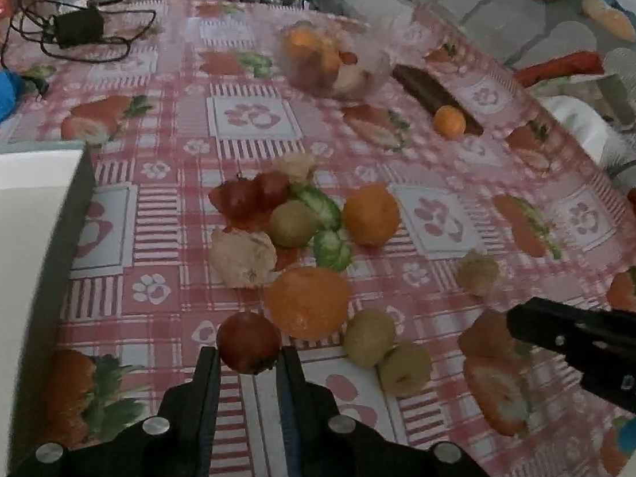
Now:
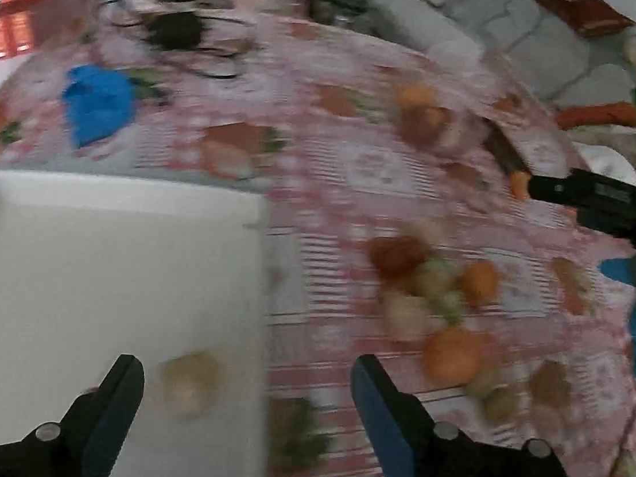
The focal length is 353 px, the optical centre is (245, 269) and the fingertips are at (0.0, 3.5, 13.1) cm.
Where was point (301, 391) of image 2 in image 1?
[106, 348]
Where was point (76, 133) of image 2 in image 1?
out of view
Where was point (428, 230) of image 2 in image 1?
[309, 170]
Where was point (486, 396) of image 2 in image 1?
[381, 358]
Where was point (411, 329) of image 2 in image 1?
[239, 270]
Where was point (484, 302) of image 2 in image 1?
[380, 241]
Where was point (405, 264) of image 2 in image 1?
[251, 203]
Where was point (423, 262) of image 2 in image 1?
[291, 200]
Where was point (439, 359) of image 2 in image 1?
[284, 309]
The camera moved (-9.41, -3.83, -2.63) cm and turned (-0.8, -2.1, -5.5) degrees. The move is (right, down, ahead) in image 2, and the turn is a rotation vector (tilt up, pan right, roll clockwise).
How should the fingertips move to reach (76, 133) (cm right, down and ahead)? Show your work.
Match in image 1: out of view, so can't triangulate
Depth by eye ≈ 26.6 cm
Right of the camera ≈ -14.8 cm
Down from the camera ≈ -11.8 cm
Offset = (right, down, depth) - fingertips = (-14.8, -11.8, 26.6) - (0.0, 3.5, 13.1) = (-14.8, -15.3, 13.5) cm
Between the fingers? no
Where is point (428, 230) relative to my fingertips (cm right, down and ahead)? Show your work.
Match in image 1: (309, 170)
Lens distortion: too large to triangulate
Depth by eye ≈ 24.7 cm
Right of the camera ≈ 14.2 cm
Down from the camera ≈ -3.0 cm
Offset = (right, down, depth) - fingertips = (14.2, -3.0, 24.7) - (0.0, 3.5, 13.1) = (14.2, -6.5, 11.6) cm
Between the fingers? no
